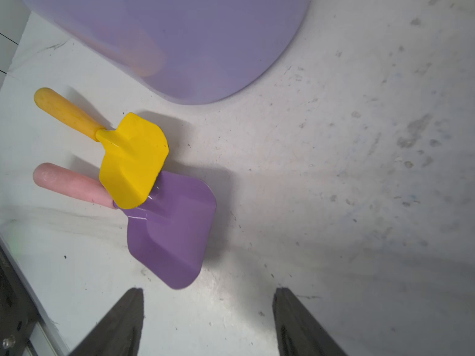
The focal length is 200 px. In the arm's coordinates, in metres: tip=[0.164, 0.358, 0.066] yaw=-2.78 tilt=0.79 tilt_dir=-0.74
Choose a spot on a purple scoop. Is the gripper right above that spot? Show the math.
Purple scoop: at (169, 223)
Spot straight below the gripper: (240, 278)
Gap right in the image ≈ -0.055 m
Gap up in the image ≈ 0.035 m
Image right, in the arm's axes = (cos(yaw), sin(yaw)) = (cos(-2.78), sin(-2.78)) = (-0.935, -0.354)
Image up, in the arm's axes = (-sin(yaw), cos(yaw)) = (0.354, -0.935)
Move = gap right · image right + gap up · image up = -0.055 · (-0.935, -0.354) + 0.035 · (0.354, -0.935) = (0.064, -0.013) m
Target = tip + move = (0.164, 0.358) + (0.064, -0.013) = (0.228, 0.345) m
Length of the move = √(0.064² + (-0.013)²) = 0.065 m
Lined up (within 0.02 m)? 0.065 ≥ 0.02, so no
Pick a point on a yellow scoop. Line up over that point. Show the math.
Yellow scoop: at (134, 145)
Spot straight below the gripper: (240, 278)
Gap right in the image ≈ -0.097 m
Gap up in the image ≈ 0.103 m
Image right, in the arm's axes = (cos(yaw), sin(yaw)) = (cos(-2.78), sin(-2.78)) = (-0.935, -0.354)
Image up, in the arm's axes = (-sin(yaw), cos(yaw)) = (0.354, -0.935)
Move = gap right · image right + gap up · image up = -0.097 · (-0.935, -0.354) + 0.103 · (0.354, -0.935) = (0.127, -0.062) m
Target = tip + move = (0.164, 0.358) + (0.127, -0.062) = (0.291, 0.296) m
Length of the move = √(0.127² + (-0.062)²) = 0.141 m
Already lined up (within 0.02 m)? 0.141 ≥ 0.02, so no
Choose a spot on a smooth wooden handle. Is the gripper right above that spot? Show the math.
Smooth wooden handle: at (49, 100)
Spot straight below the gripper: (240, 278)
Gap right in the image ≈ -0.203 m
Gap up in the image ≈ 0.159 m
Image right, in the arm's axes = (cos(yaw), sin(yaw)) = (cos(-2.78), sin(-2.78)) = (-0.935, -0.354)
Image up, in the arm's axes = (-sin(yaw), cos(yaw)) = (0.354, -0.935)
Move = gap right · image right + gap up · image up = -0.203 · (-0.935, -0.354) + 0.159 · (0.354, -0.935) = (0.246, -0.077) m
Target = tip + move = (0.164, 0.358) + (0.246, -0.077) = (0.410, 0.281) m
Length of the move = √(0.246² + (-0.077)²) = 0.258 m
Lined up (within 0.02 m)? 0.258 ≥ 0.02, so no
